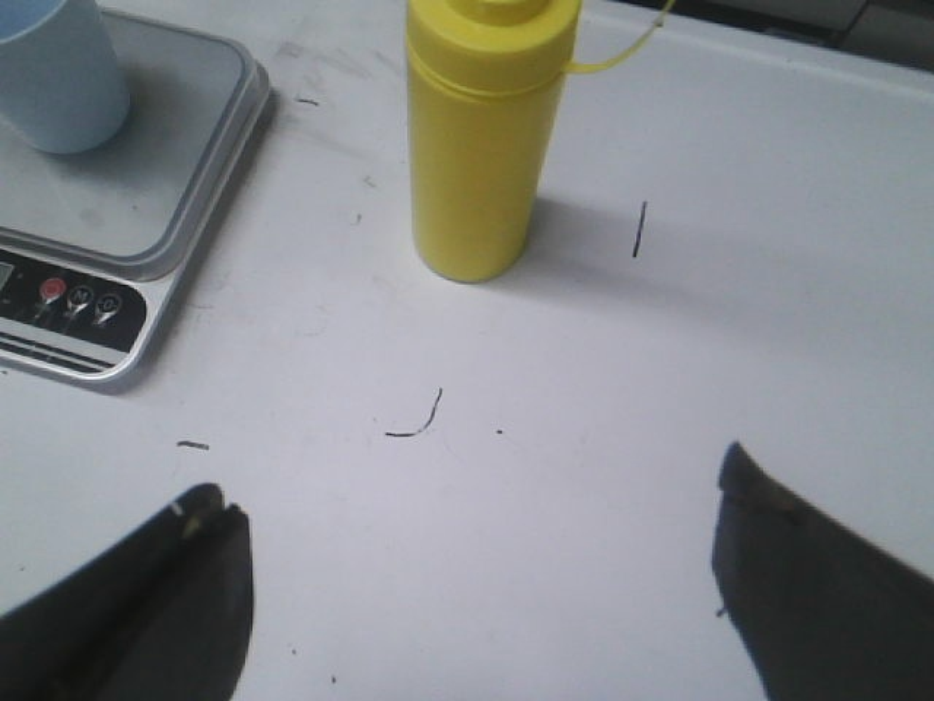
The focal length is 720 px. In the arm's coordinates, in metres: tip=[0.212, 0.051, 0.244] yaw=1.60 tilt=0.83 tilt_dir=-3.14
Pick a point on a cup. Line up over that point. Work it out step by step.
Cup: at (63, 86)
Going straight down, the gripper lands at: (468, 640)
Gap right in the image ≈ -0.174 m
Gap up in the image ≈ 0.218 m
Image right, in the arm's axes = (cos(yaw), sin(yaw)) = (cos(1.60), sin(1.60)) = (-0.029, 1.000)
Image up, in the arm's axes = (-sin(yaw), cos(yaw)) = (-1.000, -0.029)
Move = gap right * image right + gap up * image up = -0.174 * (-0.029, 1.000) + 0.218 * (-1.000, -0.029) = (-0.213, -0.180) m
New position = tip + move = (0.212, 0.051) + (-0.213, -0.180) = (-0.001, -0.129) m
Distance to move = sqrt((-0.213)^2 + (-0.180)^2) = 0.279 m
Lined up to begin with (within 0.02 m)? 0.279 >= 0.02, so no
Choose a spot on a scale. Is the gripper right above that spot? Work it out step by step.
Scale: at (102, 225)
Going straight down, the gripper lands at: (468, 640)
Gap right in the image ≈ -0.174 m
Gap up in the image ≈ 0.183 m
Image right, in the arm's axes = (cos(yaw), sin(yaw)) = (cos(1.60), sin(1.60)) = (-0.029, 1.000)
Image up, in the arm's axes = (-sin(yaw), cos(yaw)) = (-1.000, -0.029)
Move = gap right * image right + gap up * image up = -0.174 * (-0.029, 1.000) + 0.183 * (-1.000, -0.029) = (-0.178, -0.179) m
New position = tip + move = (0.212, 0.051) + (-0.178, -0.179) = (0.034, -0.128) m
Distance to move = sqrt((-0.178)^2 + (-0.179)^2) = 0.252 m
Lined up (within 0.02 m)? 0.252 >= 0.02, so no
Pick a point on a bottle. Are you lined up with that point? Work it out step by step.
Bottle: at (488, 59)
Going straight down, the gripper lands at: (468, 640)
Gap right in the image ≈ 0.008 m
Gap up in the image ≈ 0.169 m
Image right, in the arm's axes = (cos(yaw), sin(yaw)) = (cos(1.60), sin(1.60)) = (-0.029, 1.000)
Image up, in the arm's axes = (-sin(yaw), cos(yaw)) = (-1.000, -0.029)
Move = gap right * image right + gap up * image up = 0.008 * (-0.029, 1.000) + 0.169 * (-1.000, -0.029) = (-0.169, 0.003) m
New position = tip + move = (0.212, 0.051) + (-0.169, 0.003) = (0.043, 0.054) m
Distance to move = sqrt((-0.169)^2 + 0.003^2) = 0.169 m
Lined up (within 0.02 m)? 0.169 >= 0.02, so no
